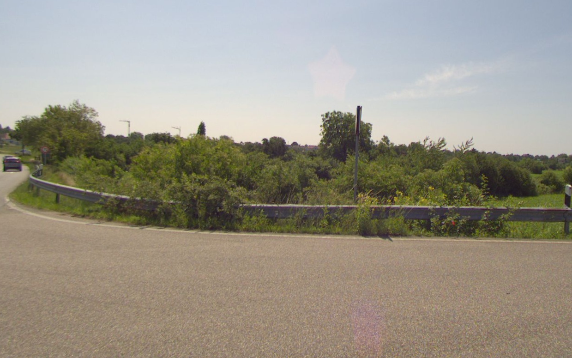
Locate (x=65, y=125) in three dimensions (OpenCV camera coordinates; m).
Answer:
(-27.45, -6.49, 58.90)

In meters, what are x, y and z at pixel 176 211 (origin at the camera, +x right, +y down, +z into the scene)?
(-2.49, 0.70, 10.73)

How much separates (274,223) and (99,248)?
3551mm

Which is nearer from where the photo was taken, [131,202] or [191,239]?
[191,239]

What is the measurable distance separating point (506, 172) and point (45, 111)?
70.6 m

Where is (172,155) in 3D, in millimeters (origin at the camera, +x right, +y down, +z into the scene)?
(-3981, -806, 16428)

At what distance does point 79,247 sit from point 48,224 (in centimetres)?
341

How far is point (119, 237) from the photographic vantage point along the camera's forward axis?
9058 mm

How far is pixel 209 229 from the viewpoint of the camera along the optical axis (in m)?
10.0

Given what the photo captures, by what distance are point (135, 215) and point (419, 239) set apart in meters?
6.97

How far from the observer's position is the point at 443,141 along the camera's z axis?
6227 centimetres

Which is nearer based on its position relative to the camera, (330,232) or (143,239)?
(143,239)

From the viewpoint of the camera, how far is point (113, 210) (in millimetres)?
12165

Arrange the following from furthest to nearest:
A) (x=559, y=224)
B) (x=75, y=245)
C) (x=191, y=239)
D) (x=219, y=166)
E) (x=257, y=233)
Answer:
(x=219, y=166) → (x=559, y=224) → (x=257, y=233) → (x=191, y=239) → (x=75, y=245)

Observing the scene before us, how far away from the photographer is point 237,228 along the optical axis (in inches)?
396

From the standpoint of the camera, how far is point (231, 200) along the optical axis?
34.1 feet

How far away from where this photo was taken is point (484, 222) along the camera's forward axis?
1009 centimetres

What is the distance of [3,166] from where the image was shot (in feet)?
182

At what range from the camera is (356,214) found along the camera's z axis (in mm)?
9722

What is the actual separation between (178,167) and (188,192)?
5469 mm

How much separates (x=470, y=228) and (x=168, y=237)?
6483 mm

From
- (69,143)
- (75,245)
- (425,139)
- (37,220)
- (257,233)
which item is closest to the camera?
(75,245)
